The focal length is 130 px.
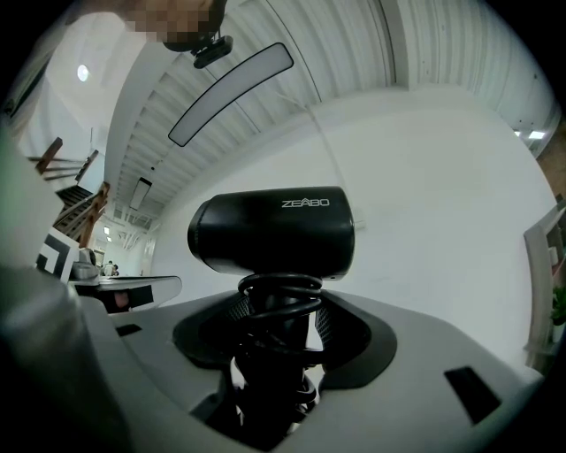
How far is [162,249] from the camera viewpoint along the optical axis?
1.589 m

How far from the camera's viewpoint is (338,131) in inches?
30.39

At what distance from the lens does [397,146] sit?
544 mm

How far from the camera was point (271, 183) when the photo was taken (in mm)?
876

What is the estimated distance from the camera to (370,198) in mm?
542

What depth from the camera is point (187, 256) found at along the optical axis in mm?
1111

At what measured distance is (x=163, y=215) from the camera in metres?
2.196

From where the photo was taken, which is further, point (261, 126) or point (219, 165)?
point (219, 165)

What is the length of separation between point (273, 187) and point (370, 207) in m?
0.577

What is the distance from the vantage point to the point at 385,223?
18.95 inches

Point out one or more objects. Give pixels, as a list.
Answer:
- hair dryer (271, 232)
- curly black cord (281, 297)

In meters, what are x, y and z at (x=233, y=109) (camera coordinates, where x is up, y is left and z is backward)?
(1.124, 0.493, -1.013)

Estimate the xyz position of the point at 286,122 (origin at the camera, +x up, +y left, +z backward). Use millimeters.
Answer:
(987, -31, -1106)

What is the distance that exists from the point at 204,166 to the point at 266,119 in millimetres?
1112

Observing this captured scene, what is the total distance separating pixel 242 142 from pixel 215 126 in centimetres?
35.9

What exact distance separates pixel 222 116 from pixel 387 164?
1.487m

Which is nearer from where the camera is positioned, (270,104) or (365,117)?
(365,117)

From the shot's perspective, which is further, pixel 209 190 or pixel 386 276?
pixel 209 190
